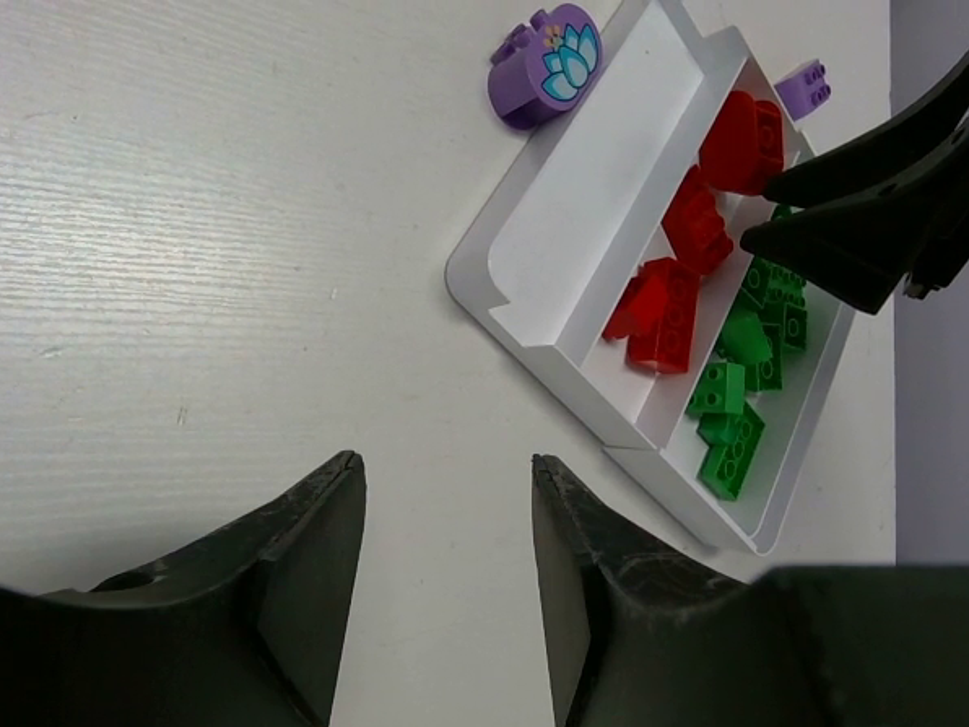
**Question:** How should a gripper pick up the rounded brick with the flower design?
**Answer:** Grip it gently by opposite sides and lift it straight up, without bumping the container it's resting against.

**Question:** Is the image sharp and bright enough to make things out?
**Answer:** Yes, the lighting is a bit dim, but the objects are clear enough to make out.

**Question:** In this image, how far are the gripper's fingertips from the tray near (594, 210)?
**Answer:** 0.27 m in a straight line.

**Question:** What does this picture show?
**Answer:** A wrist camera view looks down on a pale table with a white divided tray of red and green toy bricks, two purple bricks outside it, and black gripper fingers at the edges.

